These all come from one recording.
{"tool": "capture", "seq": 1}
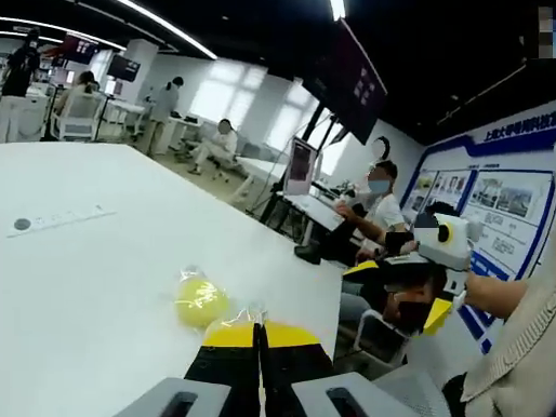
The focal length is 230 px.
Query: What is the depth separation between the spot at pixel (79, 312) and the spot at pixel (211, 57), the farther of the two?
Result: Roughly 15.2 ft.
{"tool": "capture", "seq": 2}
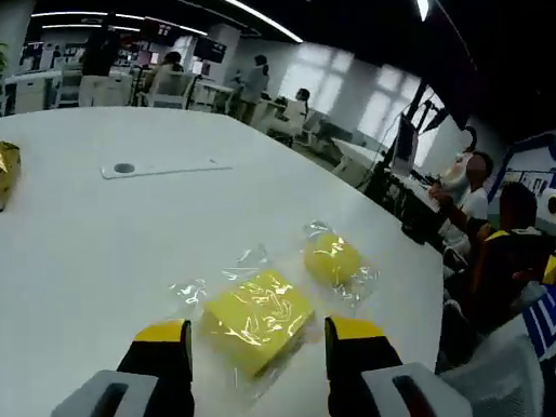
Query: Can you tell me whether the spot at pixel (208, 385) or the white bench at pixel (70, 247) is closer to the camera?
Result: The spot at pixel (208, 385).
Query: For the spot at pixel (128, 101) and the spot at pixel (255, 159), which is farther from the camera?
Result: The spot at pixel (128, 101).
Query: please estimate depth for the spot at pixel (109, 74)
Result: Roughly 5.7 ft.
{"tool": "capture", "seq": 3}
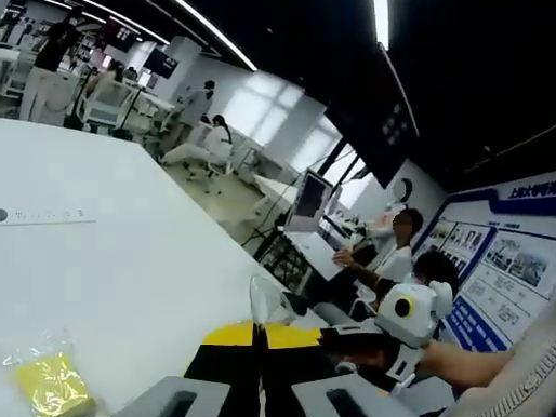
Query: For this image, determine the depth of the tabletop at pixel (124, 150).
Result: Roughly 2.7 ft.
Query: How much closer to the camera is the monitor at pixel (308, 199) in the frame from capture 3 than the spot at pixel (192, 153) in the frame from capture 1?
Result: 10.9 ft.
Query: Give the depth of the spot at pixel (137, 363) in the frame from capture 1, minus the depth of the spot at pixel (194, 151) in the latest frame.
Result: -9.8 ft.
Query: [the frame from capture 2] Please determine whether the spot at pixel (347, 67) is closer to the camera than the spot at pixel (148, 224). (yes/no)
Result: No.
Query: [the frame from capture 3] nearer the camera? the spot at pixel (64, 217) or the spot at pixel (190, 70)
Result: The spot at pixel (64, 217).
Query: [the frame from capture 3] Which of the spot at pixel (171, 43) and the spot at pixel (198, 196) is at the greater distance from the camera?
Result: The spot at pixel (171, 43).
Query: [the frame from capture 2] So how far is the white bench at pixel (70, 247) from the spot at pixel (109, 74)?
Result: Roughly 9.1 ft.
